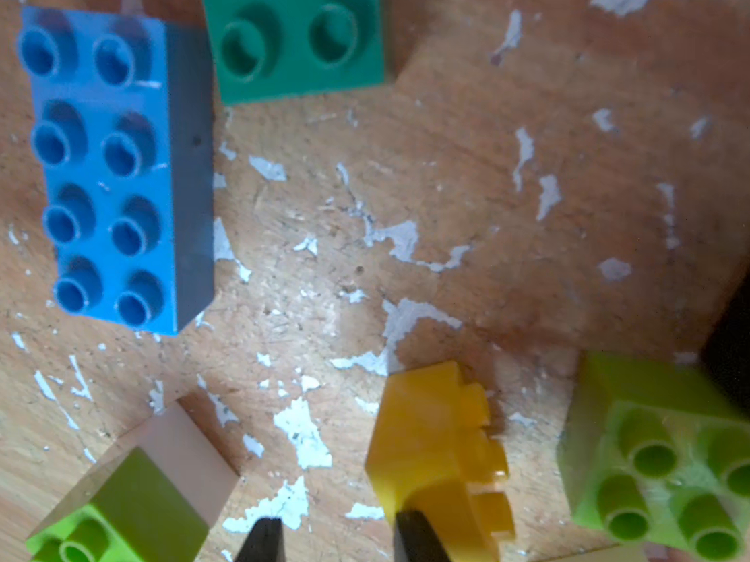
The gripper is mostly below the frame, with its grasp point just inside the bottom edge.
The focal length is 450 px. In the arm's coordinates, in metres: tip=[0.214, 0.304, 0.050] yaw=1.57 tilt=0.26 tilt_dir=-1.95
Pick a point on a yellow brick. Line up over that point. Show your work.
Yellow brick: at (441, 448)
Going straight down, the gripper lands at: (372, 424)
Gap right in the picture ≈ 0.018 m
Gap up in the picture ≈ 0.021 m, ignoring height (the point only appears below the landing spot because of the viewpoint)
Picture right, in the arm's axes = (cos(yaw), sin(yaw)) = (cos(1.57), sin(1.57)) = (0.001, 1.000)
Picture up, in the arm's axes = (-sin(yaw), cos(yaw)) = (-1.000, 0.001)
Move = gap right * picture right + gap up * picture up = 0.018 * (0.001, 1.000) + 0.021 * (-1.000, 0.001) = (-0.021, 0.018) m
Target = tip + move = (0.214, 0.304) + (-0.021, 0.018) = (0.193, 0.322) m
Length of the move = sqrt((-0.021)^2 + 0.018^2) = 0.028 m
Lined up before the move (within 0.02 m)? 0.028 >= 0.02, so no
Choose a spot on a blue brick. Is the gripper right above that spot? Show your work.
Blue brick: at (117, 168)
Going straight down, the gripper lands at: (372, 424)
Gap right in the picture ≈ -0.054 m
Gap up in the picture ≈ 0.067 m
Picture right, in the arm's axes = (cos(yaw), sin(yaw)) = (cos(1.57), sin(1.57)) = (0.001, 1.000)
Picture up, in the arm's axes = (-sin(yaw), cos(yaw)) = (-1.000, 0.001)
Move = gap right * picture right + gap up * picture up = -0.054 * (0.001, 1.000) + 0.067 * (-1.000, 0.001) = (-0.067, -0.054) m
Target = tip + move = (0.214, 0.304) + (-0.067, -0.054) = (0.147, 0.250) m
Length of the move = sqrt((-0.067)^2 + (-0.054)^2) = 0.086 m
Lined up (within 0.02 m)? 0.086 >= 0.02, so no
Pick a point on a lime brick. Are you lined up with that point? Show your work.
Lime brick: at (671, 454)
Going straight down, the gripper lands at: (372, 424)
Gap right in the picture ≈ 0.063 m
Gap up in the picture ≈ 0.019 m, ignoring height (the point only appears below the landing spot because of the viewpoint)
Picture right, in the arm's axes = (cos(yaw), sin(yaw)) = (cos(1.57), sin(1.57)) = (0.001, 1.000)
Picture up, in the arm's axes = (-sin(yaw), cos(yaw)) = (-1.000, 0.001)
Move = gap right * picture right + gap up * picture up = 0.063 * (0.001, 1.000) + 0.019 * (-1.000, 0.001) = (-0.019, 0.063) m
Target = tip + move = (0.214, 0.304) + (-0.019, 0.063) = (0.195, 0.367) m
Length of the move = sqrt((-0.019)^2 + 0.063^2) = 0.066 m
Lined up (within 0.02 m)? 0.066 >= 0.02, so no
